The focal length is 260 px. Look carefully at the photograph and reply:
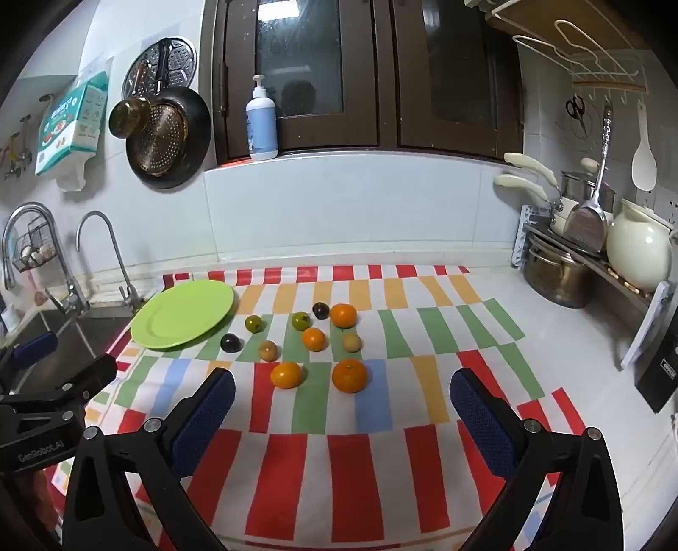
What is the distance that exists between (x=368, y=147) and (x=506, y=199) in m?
0.340

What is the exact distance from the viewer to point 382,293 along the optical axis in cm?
47.3

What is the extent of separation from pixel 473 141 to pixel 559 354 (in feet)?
1.612

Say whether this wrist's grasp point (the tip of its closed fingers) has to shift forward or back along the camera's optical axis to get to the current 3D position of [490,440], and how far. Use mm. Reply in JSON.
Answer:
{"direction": "back", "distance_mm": 62}

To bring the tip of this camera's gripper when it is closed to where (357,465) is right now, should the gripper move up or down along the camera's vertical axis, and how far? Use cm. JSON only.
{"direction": "down", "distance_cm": 12.6}

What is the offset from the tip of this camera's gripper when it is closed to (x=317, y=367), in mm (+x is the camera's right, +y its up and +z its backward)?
(-33, -60, -192)

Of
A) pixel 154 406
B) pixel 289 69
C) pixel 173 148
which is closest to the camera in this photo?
pixel 154 406

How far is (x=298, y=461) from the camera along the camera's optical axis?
209 mm

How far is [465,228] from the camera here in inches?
20.93

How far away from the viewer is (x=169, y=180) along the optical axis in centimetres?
41.0

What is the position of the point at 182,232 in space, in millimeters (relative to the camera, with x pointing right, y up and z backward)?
(-358, 132, -495)

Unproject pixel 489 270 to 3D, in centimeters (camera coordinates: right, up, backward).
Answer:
(34.0, 5.0, -53.9)

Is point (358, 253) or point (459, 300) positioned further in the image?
point (358, 253)

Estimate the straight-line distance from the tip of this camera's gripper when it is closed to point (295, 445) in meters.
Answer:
0.158

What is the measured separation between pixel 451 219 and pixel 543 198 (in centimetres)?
22.5

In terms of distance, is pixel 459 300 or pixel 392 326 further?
pixel 459 300

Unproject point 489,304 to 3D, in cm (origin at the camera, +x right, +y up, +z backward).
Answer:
(26.3, -2.3, -41.8)

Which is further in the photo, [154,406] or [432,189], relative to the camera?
[432,189]

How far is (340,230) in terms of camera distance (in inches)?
20.57

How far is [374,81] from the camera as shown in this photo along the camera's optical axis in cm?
41.8

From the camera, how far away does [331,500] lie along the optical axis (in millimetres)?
174

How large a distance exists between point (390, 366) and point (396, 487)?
158 millimetres

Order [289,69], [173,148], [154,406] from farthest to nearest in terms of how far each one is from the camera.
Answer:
[289,69], [173,148], [154,406]

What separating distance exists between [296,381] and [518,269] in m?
0.579

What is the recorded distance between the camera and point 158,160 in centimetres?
37.0

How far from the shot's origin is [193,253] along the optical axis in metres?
0.522

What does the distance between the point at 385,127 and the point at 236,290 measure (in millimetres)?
464
